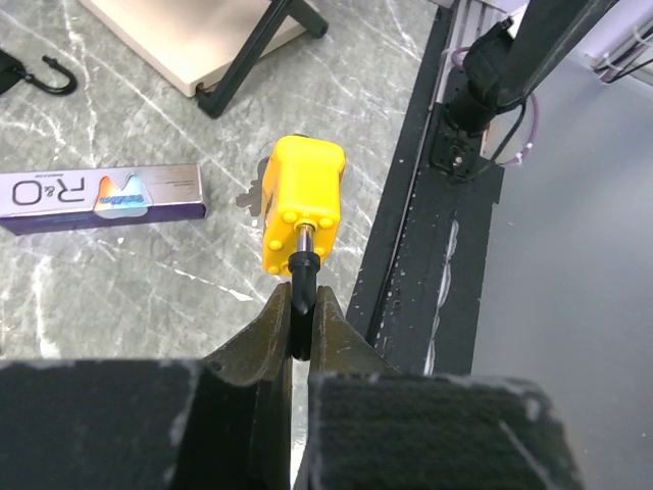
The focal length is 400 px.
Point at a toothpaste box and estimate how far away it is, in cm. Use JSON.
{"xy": [92, 198], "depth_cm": 38.9}
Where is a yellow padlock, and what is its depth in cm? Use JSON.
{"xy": [304, 168], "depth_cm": 14.2}
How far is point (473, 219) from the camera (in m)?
0.53
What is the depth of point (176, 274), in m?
0.42
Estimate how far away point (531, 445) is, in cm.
3.1
